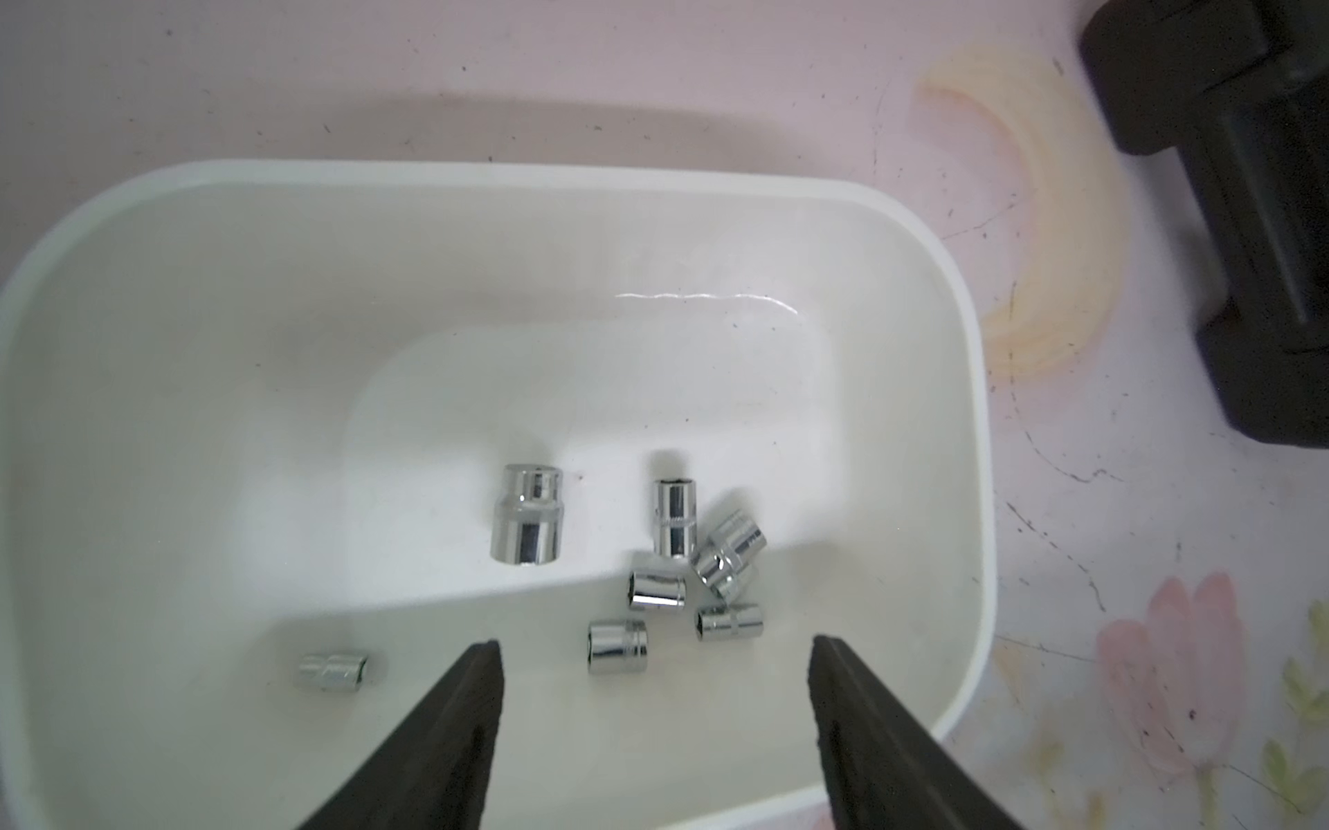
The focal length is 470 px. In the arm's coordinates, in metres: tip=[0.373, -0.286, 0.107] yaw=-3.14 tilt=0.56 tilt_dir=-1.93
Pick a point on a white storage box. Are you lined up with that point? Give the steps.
White storage box: at (503, 172)
Where the gripper would land: (608, 558)
Gap right in the picture ≈ -0.034 m
Gap up in the picture ≈ 0.104 m
Picture right, in the arm's axes = (cos(yaw), sin(yaw)) = (cos(-3.14), sin(-3.14)) = (-1.000, -0.002)
Picture up, in the arm's axes = (-sin(yaw), cos(yaw)) = (0.002, -1.000)
Move = gap right · picture right + gap up · picture up = -0.034 · (-1.000, -0.002) + 0.104 · (0.002, -1.000) = (0.034, -0.104) m
Target = tip + move = (0.373, -0.286) + (0.034, -0.104) = (0.407, -0.390) m
Length of the move = √(0.034² + (-0.104)²) = 0.109 m
Lined up (within 0.02 m)? 0.109 ≥ 0.02, so no
